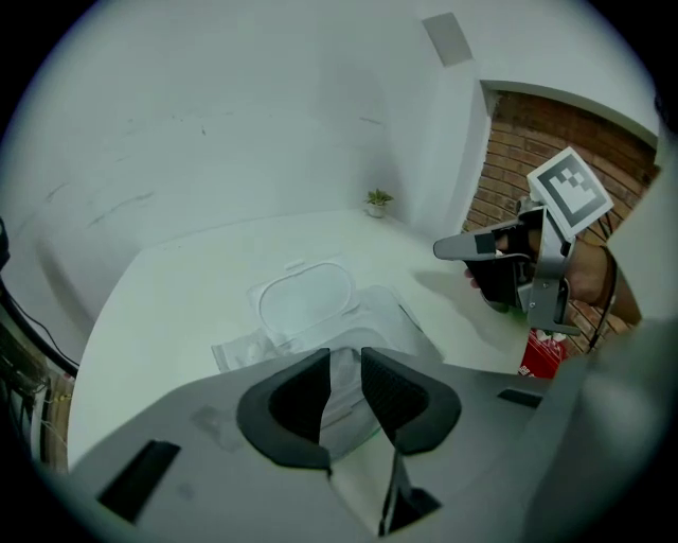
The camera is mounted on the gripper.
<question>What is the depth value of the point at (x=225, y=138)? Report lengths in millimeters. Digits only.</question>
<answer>262</answer>
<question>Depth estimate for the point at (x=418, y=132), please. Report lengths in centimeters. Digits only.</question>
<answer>48.0</answer>
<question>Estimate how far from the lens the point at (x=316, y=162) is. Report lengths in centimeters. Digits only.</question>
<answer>40.5</answer>
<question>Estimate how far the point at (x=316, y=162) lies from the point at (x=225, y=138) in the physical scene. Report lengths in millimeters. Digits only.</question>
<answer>247</answer>
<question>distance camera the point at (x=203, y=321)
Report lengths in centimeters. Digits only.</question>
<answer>16.0</answer>
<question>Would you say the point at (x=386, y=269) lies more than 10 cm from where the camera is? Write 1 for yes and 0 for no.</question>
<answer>1</answer>
